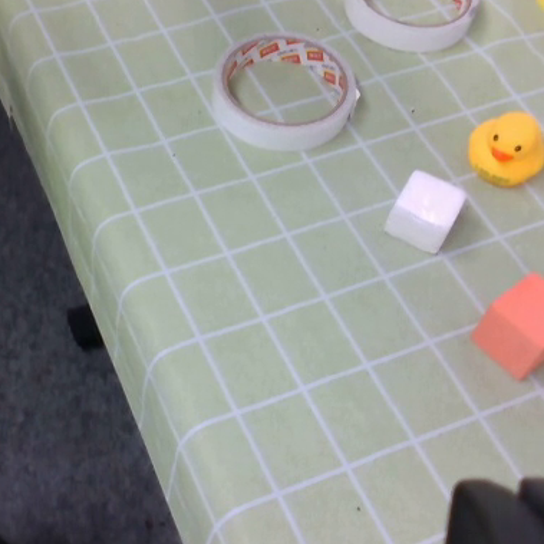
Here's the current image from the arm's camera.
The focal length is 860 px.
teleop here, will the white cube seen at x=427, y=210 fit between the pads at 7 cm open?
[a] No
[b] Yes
[b] Yes
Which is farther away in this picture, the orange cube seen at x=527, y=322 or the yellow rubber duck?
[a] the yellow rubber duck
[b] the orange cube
[a] the yellow rubber duck
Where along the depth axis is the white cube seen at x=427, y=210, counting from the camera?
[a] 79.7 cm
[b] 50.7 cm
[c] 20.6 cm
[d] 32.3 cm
[b] 50.7 cm
